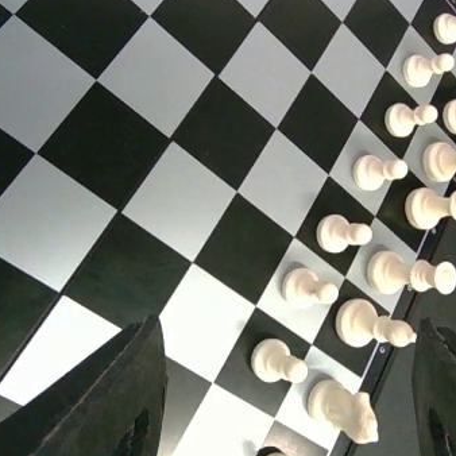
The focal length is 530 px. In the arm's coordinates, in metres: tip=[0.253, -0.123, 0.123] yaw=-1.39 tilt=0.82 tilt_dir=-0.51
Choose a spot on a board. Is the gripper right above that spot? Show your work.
Board: pixel (170, 92)
Going straight down, the gripper lands at: (126, 303)
Error right in the picture: about 0.012 m
Error up in the picture: about 0.074 m
Picture right, in the arm's axes = (cos(yaw), sin(yaw)) = (cos(-1.39), sin(-1.39)) = (0.180, -0.984)
Picture up, in the arm's axes = (-sin(yaw), cos(yaw)) = (0.984, 0.180)
Move = error right * picture right + error up * picture up = 0.012 * (0.180, -0.984) + 0.074 * (0.984, 0.180) = (0.075, 0.002) m
Goal = tip + move = (0.253, -0.123) + (0.075, 0.002) = (0.328, -0.121) m
Distance to move = sqrt(0.075^2 + 0.002^2) = 0.075 m
Lined up (within 0.02 m)? 0.075 >= 0.02, so no
